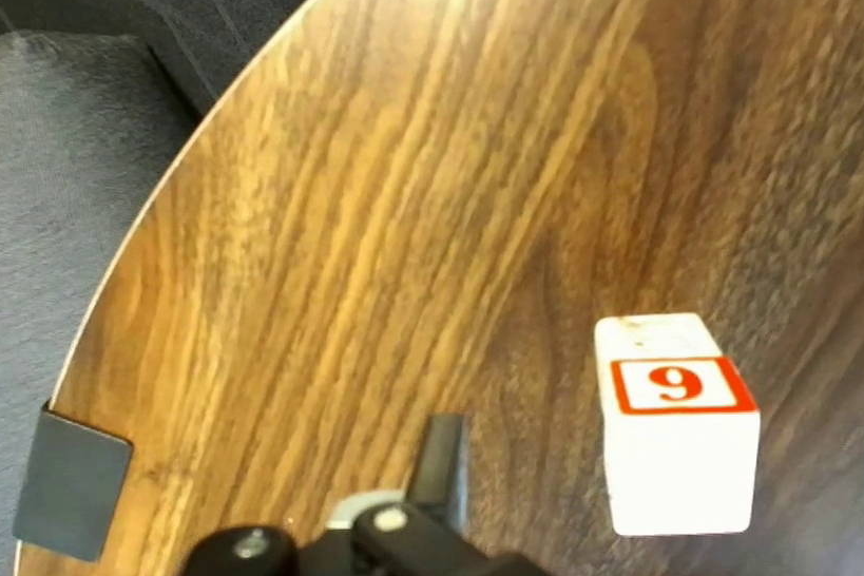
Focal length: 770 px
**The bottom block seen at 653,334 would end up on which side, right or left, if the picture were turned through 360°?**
Right.

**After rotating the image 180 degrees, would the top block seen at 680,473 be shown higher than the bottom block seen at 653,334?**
Yes.

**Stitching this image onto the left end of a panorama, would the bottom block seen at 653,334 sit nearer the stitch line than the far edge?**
Yes.

